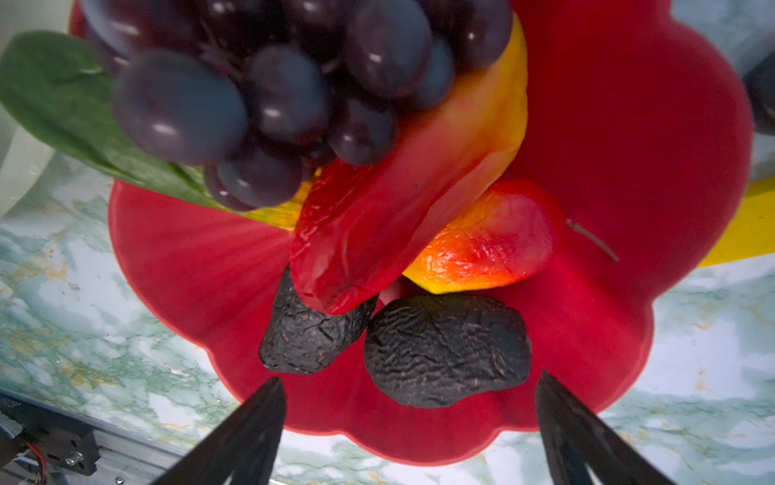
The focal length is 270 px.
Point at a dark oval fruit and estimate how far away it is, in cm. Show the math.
Position in the image: (448, 346)
Edges: (365, 359), (529, 339)
Apparent size = sqrt((529 - 365)^2 + (359 - 339)^2) = 165 px
True size: about 7.7 cm
Depth = focal length * true size / apparent size = 270 * 7.7 / 165 = 12.6 cm
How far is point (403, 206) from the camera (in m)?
0.09
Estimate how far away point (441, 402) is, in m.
0.12
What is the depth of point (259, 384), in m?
0.16
